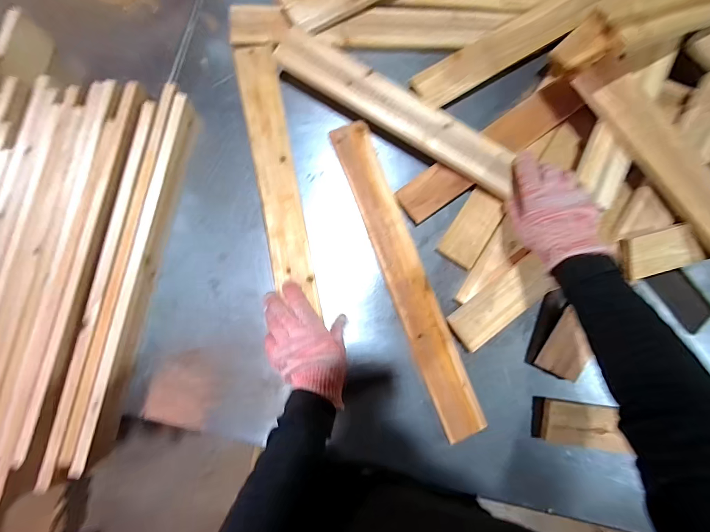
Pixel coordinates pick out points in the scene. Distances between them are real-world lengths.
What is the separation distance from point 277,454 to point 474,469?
305 millimetres

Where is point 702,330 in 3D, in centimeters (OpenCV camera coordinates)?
(56.0, 10.4, 53.2)

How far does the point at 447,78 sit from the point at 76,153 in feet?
1.754

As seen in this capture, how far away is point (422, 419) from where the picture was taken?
18.59 inches

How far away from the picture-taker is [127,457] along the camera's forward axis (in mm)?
1189

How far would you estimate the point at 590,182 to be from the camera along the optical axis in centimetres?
47.0

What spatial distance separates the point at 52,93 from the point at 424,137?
509 millimetres

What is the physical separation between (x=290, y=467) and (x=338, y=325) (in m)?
0.187

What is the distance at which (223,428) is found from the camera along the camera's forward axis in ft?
1.587

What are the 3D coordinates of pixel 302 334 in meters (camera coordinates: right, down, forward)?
(-0.068, 0.089, 0.429)

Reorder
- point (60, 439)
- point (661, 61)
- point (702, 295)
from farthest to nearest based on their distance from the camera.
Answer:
point (702, 295), point (661, 61), point (60, 439)

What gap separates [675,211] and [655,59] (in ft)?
0.707

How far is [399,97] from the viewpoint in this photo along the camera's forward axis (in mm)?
483

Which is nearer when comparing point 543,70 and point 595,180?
point 595,180

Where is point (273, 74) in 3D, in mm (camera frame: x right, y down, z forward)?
(-124, -291, 503)

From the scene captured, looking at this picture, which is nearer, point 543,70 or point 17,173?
point 17,173

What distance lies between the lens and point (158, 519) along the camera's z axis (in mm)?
1288

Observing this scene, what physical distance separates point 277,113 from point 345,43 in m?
0.155

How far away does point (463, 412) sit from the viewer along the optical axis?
0.472m

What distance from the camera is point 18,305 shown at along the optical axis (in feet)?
1.373

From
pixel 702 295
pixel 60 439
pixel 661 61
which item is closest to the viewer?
pixel 60 439

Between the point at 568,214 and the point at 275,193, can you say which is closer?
the point at 568,214

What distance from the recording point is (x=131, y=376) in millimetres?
462
